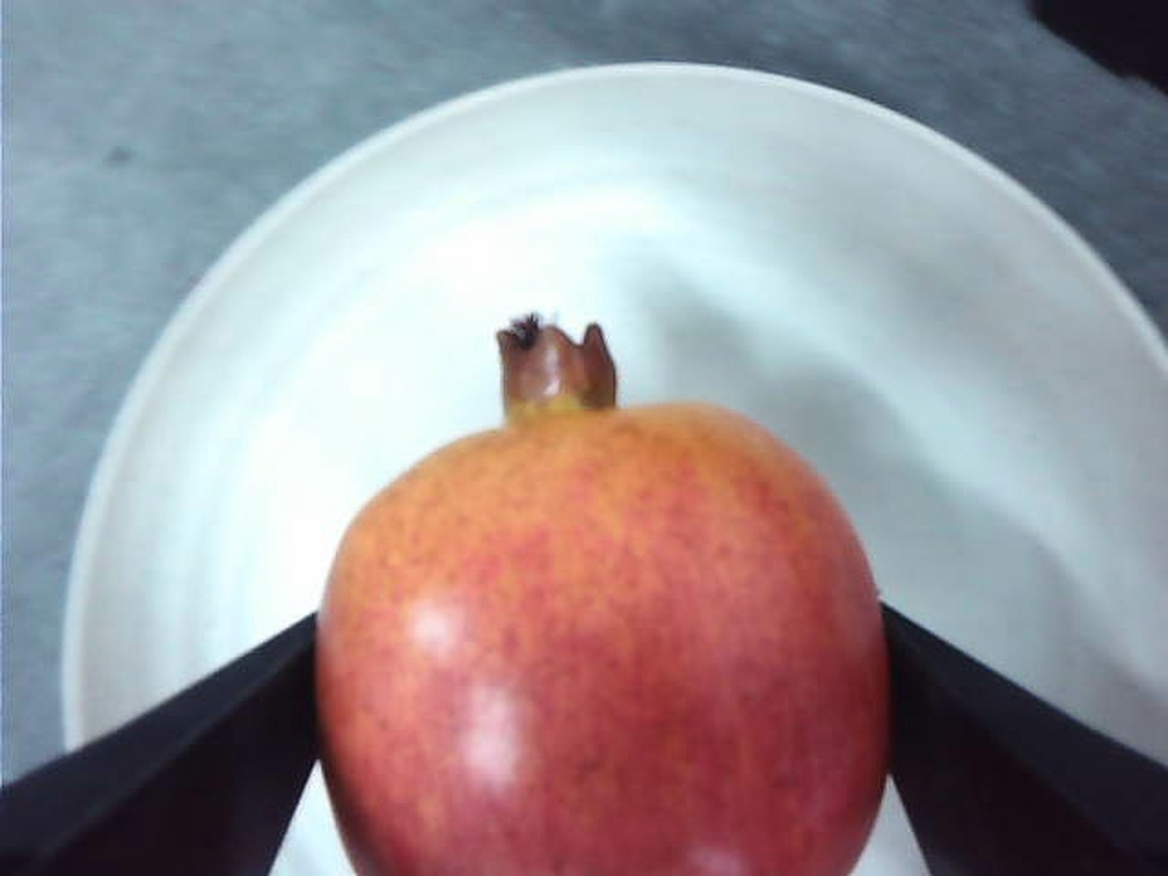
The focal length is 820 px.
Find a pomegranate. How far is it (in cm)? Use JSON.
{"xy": [603, 661], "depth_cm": 8.3}
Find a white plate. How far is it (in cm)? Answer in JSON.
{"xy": [792, 256], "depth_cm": 16.0}
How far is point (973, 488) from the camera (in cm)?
15.1
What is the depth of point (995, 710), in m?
0.092
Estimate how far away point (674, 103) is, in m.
0.152
